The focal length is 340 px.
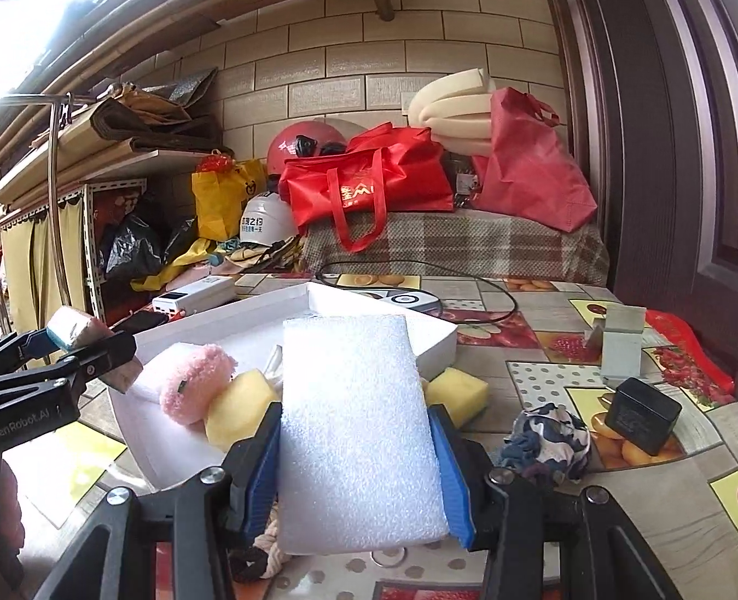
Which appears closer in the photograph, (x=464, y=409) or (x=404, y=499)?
(x=404, y=499)

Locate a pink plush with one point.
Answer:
[195, 382]

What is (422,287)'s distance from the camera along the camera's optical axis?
584 mm

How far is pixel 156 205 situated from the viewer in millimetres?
985

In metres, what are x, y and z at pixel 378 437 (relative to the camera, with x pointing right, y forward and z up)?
(0.003, 0.100, -0.043)

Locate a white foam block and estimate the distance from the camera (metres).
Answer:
(355, 425), 0.103 metres

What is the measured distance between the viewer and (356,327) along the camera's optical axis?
0.13m

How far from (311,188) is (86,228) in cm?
76.7

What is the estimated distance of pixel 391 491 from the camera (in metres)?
0.09

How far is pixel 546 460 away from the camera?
0.17 meters

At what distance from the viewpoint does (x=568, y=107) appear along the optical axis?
2.529 feet

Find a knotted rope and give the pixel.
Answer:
(261,551)

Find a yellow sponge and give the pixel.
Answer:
(237,416)

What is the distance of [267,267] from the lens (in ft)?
2.79

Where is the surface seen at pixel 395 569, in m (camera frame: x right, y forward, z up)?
(0.015, 0.133, -0.138)

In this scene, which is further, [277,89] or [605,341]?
[277,89]

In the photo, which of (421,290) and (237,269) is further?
(237,269)

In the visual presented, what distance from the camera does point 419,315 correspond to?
0.36 meters

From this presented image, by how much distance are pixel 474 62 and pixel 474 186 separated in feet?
1.62

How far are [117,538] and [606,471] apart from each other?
27.6 centimetres

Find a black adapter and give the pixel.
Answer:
[641,416]

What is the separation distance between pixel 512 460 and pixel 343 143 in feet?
2.96
